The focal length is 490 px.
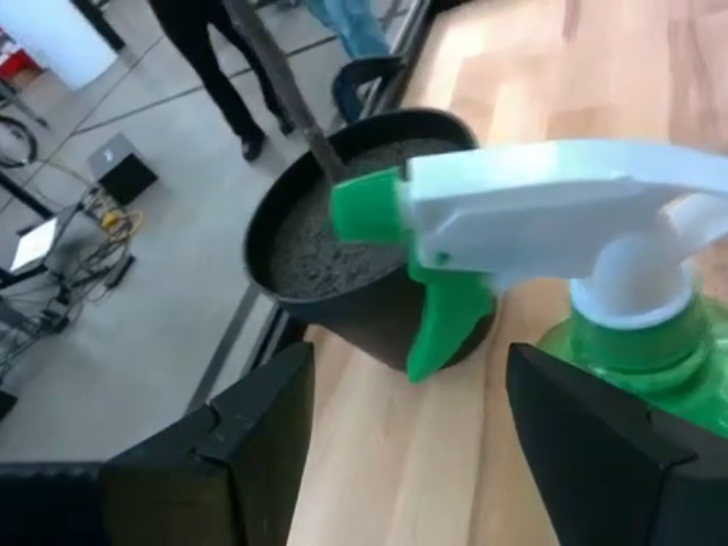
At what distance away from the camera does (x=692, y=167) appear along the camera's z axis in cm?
9.1

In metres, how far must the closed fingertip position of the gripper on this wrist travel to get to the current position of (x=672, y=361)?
0.068

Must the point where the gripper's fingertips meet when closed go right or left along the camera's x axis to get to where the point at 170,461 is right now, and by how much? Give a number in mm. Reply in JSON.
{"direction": "left", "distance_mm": 34}

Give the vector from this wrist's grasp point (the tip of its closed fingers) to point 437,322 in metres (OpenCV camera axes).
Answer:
(0.008, -0.007, 0.017)

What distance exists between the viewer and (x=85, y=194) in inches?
124.20

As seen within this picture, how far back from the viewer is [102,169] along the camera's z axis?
3.067 meters

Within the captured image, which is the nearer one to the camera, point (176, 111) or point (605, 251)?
point (605, 251)

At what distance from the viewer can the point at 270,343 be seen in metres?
0.316

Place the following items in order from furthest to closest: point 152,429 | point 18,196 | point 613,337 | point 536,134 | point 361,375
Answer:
point 18,196
point 152,429
point 536,134
point 361,375
point 613,337

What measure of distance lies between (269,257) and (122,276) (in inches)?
102.55

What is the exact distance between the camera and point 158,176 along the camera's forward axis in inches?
124.42

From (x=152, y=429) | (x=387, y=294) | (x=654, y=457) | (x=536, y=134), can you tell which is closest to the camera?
(x=654, y=457)

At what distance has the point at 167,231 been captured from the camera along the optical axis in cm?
263.5

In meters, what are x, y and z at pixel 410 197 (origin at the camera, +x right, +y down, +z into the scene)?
(0.009, -0.015, 0.095)

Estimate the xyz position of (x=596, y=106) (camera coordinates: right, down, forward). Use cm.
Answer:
(15.8, -11.3, 33.2)

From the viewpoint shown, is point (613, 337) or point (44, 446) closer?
point (613, 337)

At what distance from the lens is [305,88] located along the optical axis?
9.170ft

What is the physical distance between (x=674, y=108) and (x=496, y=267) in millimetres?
271

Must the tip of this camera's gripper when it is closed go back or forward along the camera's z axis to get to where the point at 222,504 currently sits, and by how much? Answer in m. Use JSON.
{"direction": "back", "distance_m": 0.052}

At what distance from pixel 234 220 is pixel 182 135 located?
1.382 m

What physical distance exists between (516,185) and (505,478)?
166 mm

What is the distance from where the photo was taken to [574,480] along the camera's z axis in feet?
0.256

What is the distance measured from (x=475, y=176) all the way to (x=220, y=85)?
255.7 cm

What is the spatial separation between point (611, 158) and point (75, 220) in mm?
3737

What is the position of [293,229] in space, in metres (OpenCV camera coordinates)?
(-0.037, -0.022, 0.257)

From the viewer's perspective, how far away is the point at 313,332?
32.6 centimetres
